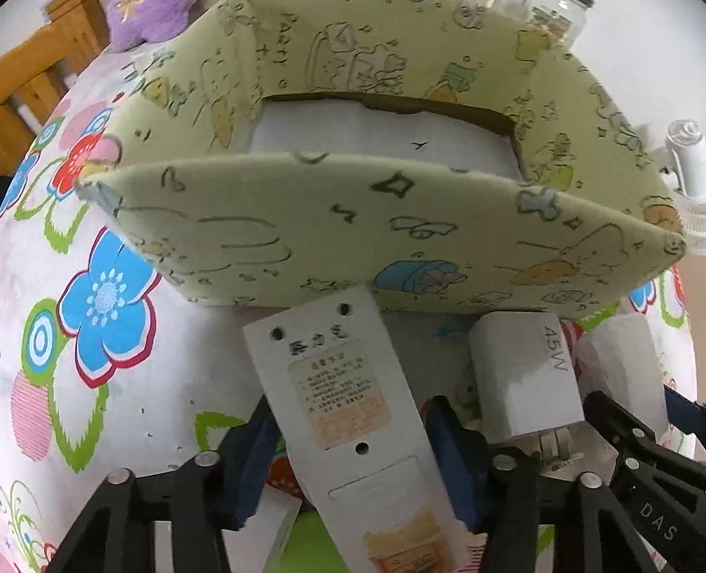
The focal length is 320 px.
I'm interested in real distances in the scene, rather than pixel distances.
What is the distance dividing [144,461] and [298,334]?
0.378ft

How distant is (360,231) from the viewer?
0.249 feet

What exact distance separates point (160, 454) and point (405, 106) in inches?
10.13

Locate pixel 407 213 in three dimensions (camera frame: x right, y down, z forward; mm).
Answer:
(12, -16, 68)

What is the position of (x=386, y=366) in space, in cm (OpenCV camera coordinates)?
(1.0, 2.4, 9.4)

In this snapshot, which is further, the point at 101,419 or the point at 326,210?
the point at 101,419

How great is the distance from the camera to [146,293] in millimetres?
144

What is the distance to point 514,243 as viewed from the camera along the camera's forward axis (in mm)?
77

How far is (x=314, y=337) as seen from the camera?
0.311ft

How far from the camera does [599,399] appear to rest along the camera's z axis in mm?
124

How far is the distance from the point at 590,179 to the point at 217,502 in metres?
0.20

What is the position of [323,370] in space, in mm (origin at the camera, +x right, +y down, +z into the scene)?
(-9, 25, 91)

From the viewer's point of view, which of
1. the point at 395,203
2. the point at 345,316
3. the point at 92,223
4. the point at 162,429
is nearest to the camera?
the point at 395,203

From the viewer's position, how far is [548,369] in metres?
0.12

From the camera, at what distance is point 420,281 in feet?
0.35

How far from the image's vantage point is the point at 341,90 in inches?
6.99

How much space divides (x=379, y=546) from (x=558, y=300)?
0.12 m

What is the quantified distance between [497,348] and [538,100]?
16.0 centimetres

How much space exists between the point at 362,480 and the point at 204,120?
0.14 m

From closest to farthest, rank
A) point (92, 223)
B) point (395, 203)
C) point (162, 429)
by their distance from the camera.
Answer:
point (395, 203) < point (162, 429) < point (92, 223)

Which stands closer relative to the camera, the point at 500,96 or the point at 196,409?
the point at 196,409

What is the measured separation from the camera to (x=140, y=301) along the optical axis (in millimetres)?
142
